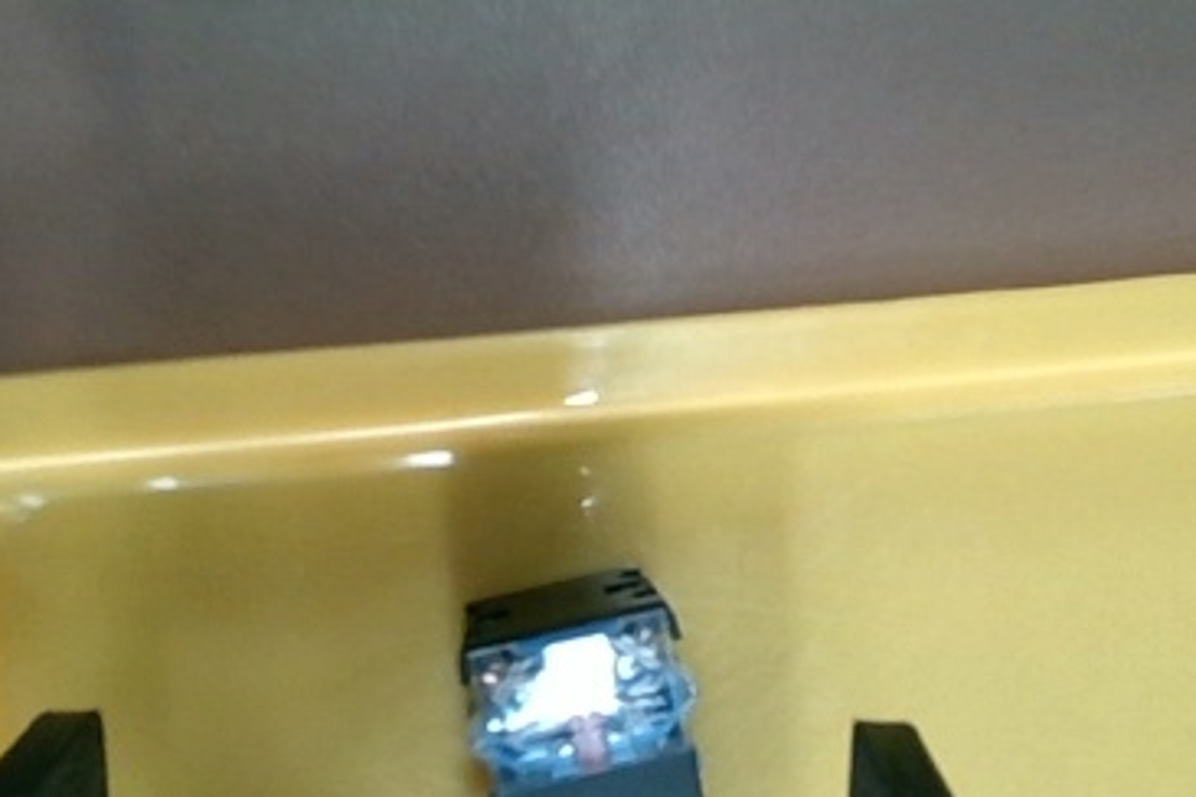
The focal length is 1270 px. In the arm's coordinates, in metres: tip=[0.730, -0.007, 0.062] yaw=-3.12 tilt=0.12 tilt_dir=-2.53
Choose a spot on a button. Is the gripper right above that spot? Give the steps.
Button: at (580, 739)
Where the gripper would land: (479, 653)
Gap right in the image ~ 0.016 m
Gap up in the image ~ -0.014 m
Image right, in the arm's axes = (cos(yaw), sin(yaw)) = (cos(-3.12), sin(-3.12)) = (-1.000, -0.022)
Image up, in the arm's axes = (-sin(yaw), cos(yaw)) = (0.022, -1.000)
Move = gap right * image right + gap up * image up = 0.016 * (-1.000, -0.022) + (-0.014) * (0.022, -1.000) = (-0.016, 0.014) m
Goal = tip + move = (0.730, -0.007) + (-0.016, 0.014) = (0.714, 0.007) m
Length of the move = sqrt((-0.016)**2 + 0.014**2) = 0.021 m
Lined up (within 0.02 m)? 0.021 >= 0.02, so no
